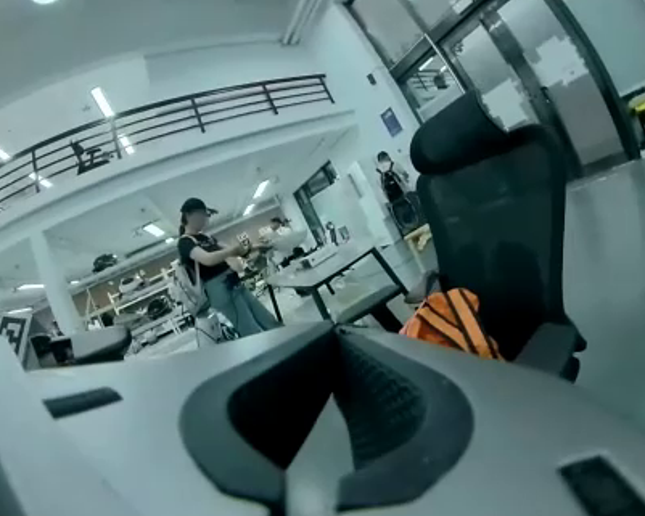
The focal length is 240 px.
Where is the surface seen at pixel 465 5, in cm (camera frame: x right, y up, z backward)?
(180.1, 302.7, -171.3)

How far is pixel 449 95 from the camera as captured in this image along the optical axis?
2.734m

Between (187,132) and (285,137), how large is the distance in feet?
4.980

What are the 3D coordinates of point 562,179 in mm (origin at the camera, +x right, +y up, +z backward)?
(497, 135, -359)

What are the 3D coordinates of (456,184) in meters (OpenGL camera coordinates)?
(0.413, 0.215, -0.667)

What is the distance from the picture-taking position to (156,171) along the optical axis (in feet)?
9.091

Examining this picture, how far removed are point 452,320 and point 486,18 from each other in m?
3.653

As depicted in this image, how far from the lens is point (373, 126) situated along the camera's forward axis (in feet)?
12.488

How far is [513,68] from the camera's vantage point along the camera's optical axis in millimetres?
1876

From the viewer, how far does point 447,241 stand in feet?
2.506

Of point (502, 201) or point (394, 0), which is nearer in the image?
point (502, 201)

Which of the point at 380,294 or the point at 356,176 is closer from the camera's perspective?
the point at 380,294

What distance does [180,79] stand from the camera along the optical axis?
305.0 centimetres

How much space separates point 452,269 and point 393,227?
11.823 feet

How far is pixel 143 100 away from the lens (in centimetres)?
287.2

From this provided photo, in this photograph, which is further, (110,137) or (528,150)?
(110,137)

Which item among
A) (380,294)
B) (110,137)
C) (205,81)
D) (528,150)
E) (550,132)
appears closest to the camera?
(550,132)

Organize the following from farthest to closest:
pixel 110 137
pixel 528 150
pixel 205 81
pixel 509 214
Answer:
pixel 205 81
pixel 110 137
pixel 509 214
pixel 528 150

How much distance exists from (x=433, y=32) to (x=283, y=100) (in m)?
2.721

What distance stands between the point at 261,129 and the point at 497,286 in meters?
3.619

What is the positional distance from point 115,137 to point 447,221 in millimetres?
4207

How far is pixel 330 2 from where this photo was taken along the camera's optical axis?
9.423 feet

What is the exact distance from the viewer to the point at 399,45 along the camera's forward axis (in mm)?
2848
